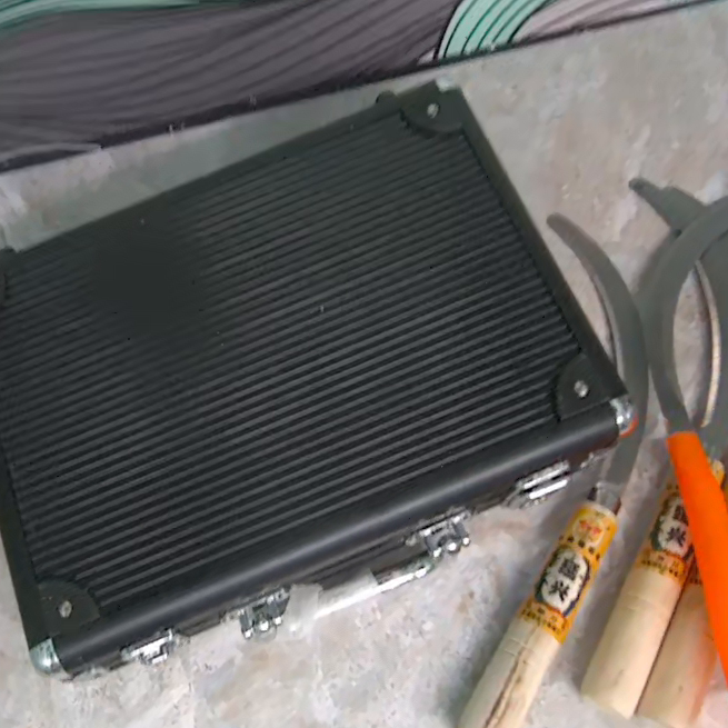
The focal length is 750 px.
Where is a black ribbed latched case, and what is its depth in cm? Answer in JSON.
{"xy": [292, 360], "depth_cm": 36.5}
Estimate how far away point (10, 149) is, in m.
0.51
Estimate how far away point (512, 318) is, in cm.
36.0
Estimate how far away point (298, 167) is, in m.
0.40
